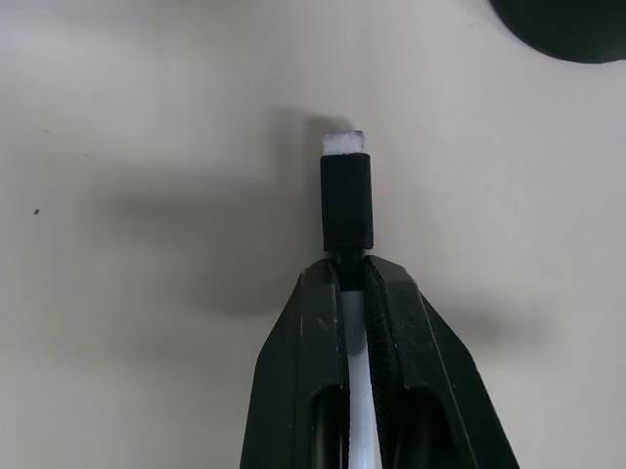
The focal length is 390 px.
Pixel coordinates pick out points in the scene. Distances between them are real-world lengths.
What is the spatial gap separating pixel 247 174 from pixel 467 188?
0.059 m

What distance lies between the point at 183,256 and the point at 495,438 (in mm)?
78

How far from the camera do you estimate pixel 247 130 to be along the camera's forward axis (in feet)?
0.331

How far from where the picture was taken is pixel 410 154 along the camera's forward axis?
104 mm

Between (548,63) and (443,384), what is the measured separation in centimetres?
9.7

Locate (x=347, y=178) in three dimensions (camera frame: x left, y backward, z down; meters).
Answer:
(-0.008, -0.090, -0.013)

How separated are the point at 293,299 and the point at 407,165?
0.170 ft

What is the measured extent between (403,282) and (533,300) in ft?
0.170

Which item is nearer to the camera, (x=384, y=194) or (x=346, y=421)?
(x=346, y=421)

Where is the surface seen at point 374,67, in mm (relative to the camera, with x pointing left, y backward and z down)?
(-16, -103, -45)

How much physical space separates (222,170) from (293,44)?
38mm

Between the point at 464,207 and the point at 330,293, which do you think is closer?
the point at 330,293

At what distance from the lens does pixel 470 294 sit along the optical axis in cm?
10.4

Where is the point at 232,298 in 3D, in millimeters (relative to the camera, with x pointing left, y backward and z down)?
(21, -99, 16)

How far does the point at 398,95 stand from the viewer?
103 millimetres

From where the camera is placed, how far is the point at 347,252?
9.0 centimetres

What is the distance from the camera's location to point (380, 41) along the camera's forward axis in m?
0.102

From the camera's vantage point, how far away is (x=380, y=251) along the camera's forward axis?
10.4 cm

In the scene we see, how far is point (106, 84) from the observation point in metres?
0.099

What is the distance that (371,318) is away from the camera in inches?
3.07

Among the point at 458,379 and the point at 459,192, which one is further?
the point at 459,192
